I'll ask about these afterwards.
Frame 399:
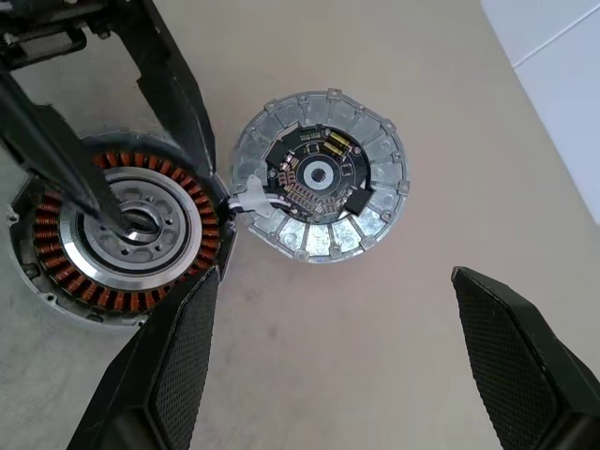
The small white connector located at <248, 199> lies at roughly 181 millimeters from the camera.
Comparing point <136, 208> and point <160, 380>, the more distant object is point <136, 208>.
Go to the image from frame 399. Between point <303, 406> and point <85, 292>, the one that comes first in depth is point <85, 292>.
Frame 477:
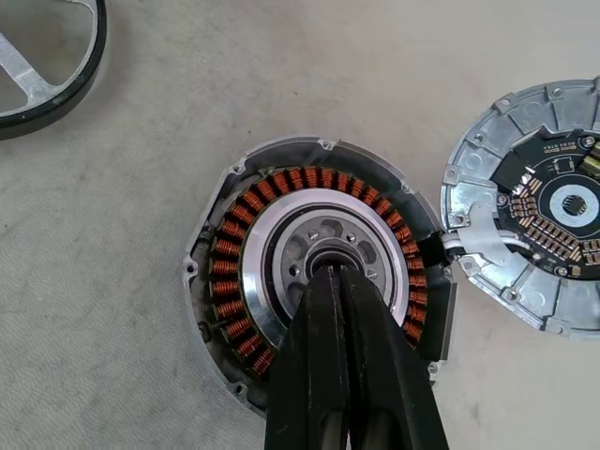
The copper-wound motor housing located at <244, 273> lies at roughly 106 millimeters from the camera.
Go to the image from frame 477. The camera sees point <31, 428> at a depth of 96 millimeters.
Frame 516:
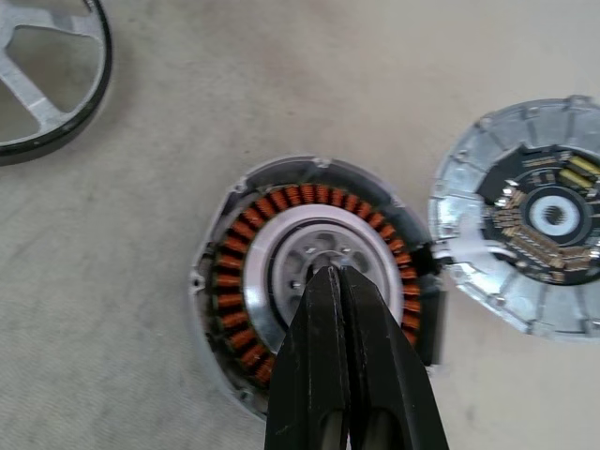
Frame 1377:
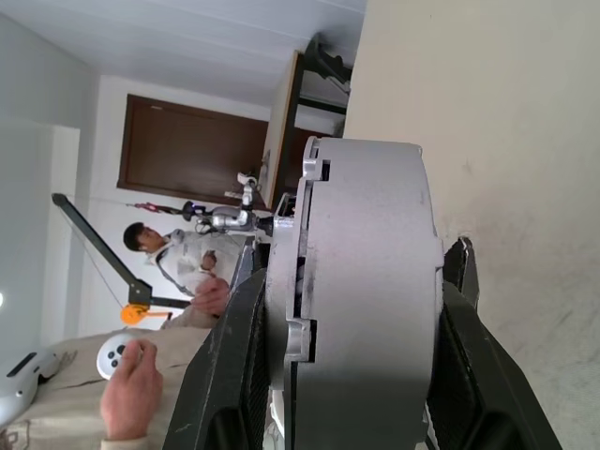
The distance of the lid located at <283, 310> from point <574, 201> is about 187 millimeters.
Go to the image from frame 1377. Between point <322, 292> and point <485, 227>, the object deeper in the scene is point <485, 227>.
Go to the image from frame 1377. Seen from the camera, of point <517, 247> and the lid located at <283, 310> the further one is point <517, 247>.
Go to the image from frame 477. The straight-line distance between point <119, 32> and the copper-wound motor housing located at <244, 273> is 109 millimeters.
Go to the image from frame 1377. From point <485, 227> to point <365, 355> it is 221 millimeters.
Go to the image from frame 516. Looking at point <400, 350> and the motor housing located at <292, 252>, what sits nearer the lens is point <400, 350>.
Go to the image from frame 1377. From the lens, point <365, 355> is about 67 millimeters away.
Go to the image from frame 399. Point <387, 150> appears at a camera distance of 186 millimeters.
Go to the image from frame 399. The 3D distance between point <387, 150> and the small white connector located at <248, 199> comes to 73 millimeters.
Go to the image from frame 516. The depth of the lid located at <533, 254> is 137 millimeters.
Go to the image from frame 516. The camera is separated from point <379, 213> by 146 millimeters.
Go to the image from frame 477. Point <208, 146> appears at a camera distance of 142 millimeters.
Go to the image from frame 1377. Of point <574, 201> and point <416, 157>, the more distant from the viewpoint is point <574, 201>.
